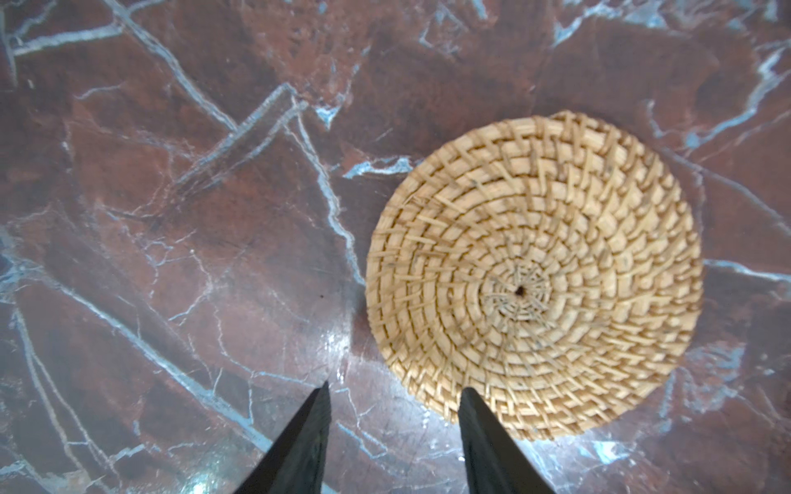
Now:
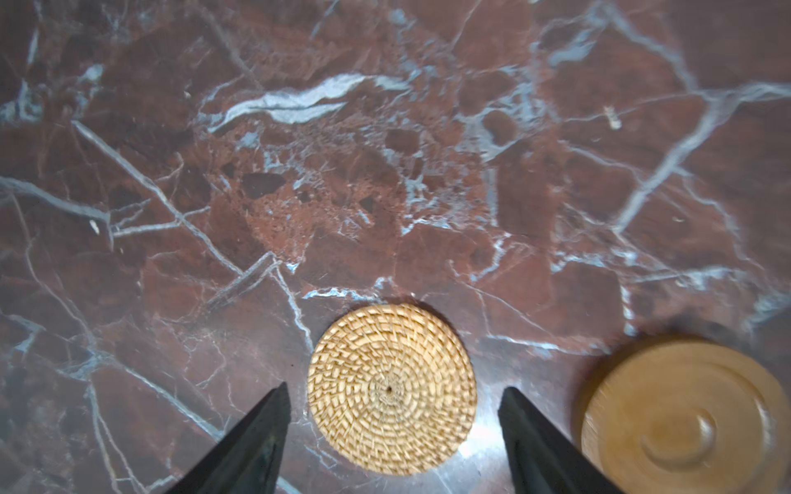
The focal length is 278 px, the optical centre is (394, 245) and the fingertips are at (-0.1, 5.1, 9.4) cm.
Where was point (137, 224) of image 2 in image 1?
[50, 32]
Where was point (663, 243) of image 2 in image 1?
out of view
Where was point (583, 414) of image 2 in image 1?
out of view
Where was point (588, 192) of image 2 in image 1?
out of view
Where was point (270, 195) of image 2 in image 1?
out of view
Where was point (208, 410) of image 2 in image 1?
[189, 359]
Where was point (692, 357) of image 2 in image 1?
out of view
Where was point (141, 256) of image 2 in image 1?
[63, 95]
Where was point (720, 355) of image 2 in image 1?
out of view
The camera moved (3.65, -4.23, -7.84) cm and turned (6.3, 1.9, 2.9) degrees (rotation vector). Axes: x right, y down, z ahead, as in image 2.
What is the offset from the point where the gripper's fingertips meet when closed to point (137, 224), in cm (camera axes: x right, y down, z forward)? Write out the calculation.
Match in image 1: (50, 32)
Lens distortion: small
Without the rotation = (50, 32) rotated by (-6.3, -1.9, -2.9) degrees = (42, 86)
Disparity in y = 86 - 224 = -138 px
Pixels from centre = 86 - 245 = -159 px
Depth = (focal length · move down - pixels from centre · move ahead) / disparity = (278 · (-4.23) - (-159) · (-7.84)) / (-138) = (-1175.94 - 1246.56) / (-138) = -2422.5 / (-138) = 17.6 cm
Right of the camera = (x - centre x) · depth / focal length = (137 - 394) · 17.6 / 278 = -16.3 cm
Down from the camera = (y - centre y) · depth / focal length = (224 - 245) · 17.6 / 278 = -1.3 cm
From the fingertips = (right, down, depth) - fingertips = (-16.3, -1.3, 17.6) - (-0.1, 5.1, 9.4) = (-16.2, -6.4, 8.2) cm
Between the fingers? no
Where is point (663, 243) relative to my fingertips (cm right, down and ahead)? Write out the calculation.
Match in image 1: out of view, so can't triangulate
Depth by eye ≈ 15.4 cm
Right of the camera = (x - centre x) · depth / focal length = (663 - 394) · 15.4 / 278 = 14.9 cm
Down from the camera = (y - centre y) · depth / focal length = (243 - 245) · 15.4 / 278 = -0.1 cm
From the fingertips = (right, down, depth) - fingertips = (14.9, -0.1, 15.4) - (-0.1, 5.1, 9.4) = (15.0, -5.2, 6.0) cm
Between the fingers? no
